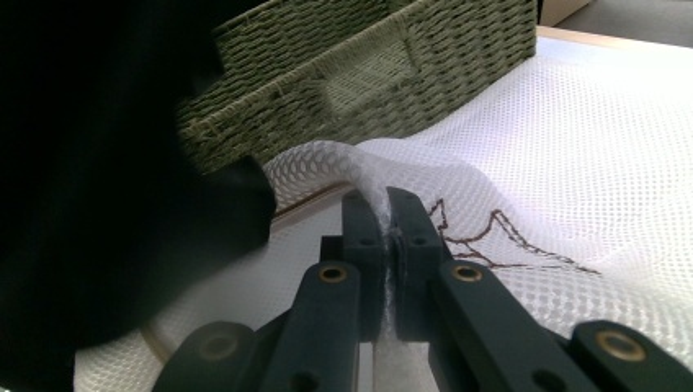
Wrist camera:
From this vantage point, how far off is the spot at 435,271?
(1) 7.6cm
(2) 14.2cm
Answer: (1) 7.6cm
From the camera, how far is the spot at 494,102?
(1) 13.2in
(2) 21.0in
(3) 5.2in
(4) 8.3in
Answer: (1) 13.2in
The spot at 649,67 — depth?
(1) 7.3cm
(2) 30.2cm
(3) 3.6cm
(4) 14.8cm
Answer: (2) 30.2cm
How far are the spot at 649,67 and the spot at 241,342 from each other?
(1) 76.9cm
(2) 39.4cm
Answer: (2) 39.4cm
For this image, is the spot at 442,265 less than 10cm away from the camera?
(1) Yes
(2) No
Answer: (1) Yes
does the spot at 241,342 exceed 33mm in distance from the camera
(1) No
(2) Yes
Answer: (2) Yes
